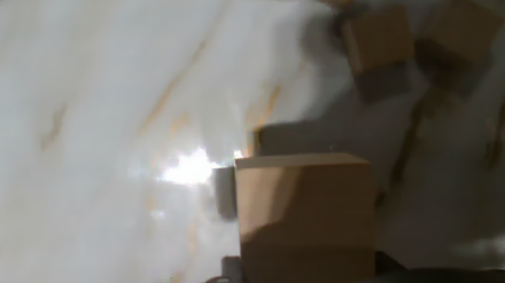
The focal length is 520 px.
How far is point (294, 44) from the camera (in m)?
0.314
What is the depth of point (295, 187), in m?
0.188
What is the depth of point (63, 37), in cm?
32.2
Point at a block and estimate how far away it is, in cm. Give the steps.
Position in the image: (307, 191)
Edges: (239, 228), (373, 222)
Size in the image = √((373 − 239)² + (228 − 222)²) = 134 px
Physical size ≈ 4.8 cm
Distance = focal length × physical size ÷ size in the image = 520 × 4.8 ÷ 134 = 18.6 cm
